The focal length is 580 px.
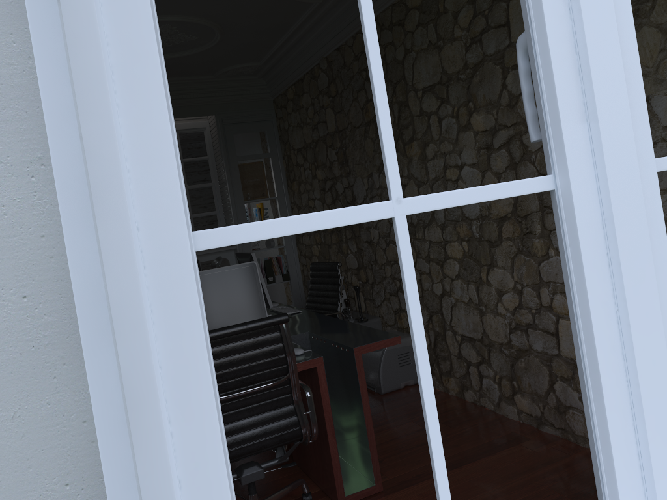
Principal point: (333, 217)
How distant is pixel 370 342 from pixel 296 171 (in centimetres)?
358

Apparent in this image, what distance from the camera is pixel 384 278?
4.75m

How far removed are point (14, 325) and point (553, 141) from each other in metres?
0.75

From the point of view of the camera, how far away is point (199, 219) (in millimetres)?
6545

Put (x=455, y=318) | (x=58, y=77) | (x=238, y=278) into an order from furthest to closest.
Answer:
(x=455, y=318)
(x=238, y=278)
(x=58, y=77)

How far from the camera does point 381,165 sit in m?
4.51

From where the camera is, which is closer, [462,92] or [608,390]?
[608,390]

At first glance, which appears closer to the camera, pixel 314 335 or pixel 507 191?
pixel 507 191

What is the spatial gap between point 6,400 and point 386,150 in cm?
54

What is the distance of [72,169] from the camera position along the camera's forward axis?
568mm

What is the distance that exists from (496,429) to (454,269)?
1.01 metres

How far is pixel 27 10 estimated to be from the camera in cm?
56

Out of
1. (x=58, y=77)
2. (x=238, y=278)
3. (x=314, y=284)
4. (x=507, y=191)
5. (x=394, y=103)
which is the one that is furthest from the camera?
(x=314, y=284)

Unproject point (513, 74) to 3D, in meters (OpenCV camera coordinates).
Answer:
(0.95, -0.76, 3.05)

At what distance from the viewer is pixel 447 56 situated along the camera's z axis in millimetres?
3539

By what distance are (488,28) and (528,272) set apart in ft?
4.46

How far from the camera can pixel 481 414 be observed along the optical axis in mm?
3639

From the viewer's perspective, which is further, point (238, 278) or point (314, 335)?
point (314, 335)

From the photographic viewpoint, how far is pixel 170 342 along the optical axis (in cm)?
61

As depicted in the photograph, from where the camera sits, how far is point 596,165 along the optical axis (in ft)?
2.82

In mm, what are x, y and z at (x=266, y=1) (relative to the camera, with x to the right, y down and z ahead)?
(-491, -1575, 4200)

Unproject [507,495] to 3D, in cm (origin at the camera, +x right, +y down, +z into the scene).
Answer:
(80, 127, 265)

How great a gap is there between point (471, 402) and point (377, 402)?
2.26 feet
